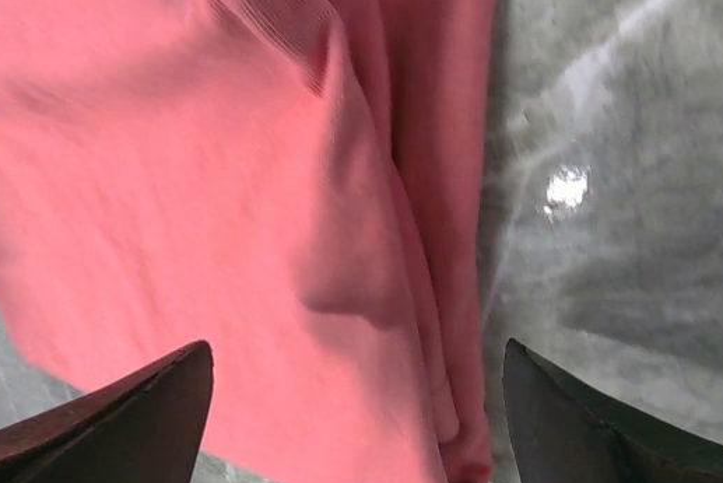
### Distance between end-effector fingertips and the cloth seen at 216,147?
Around 7.0 cm.

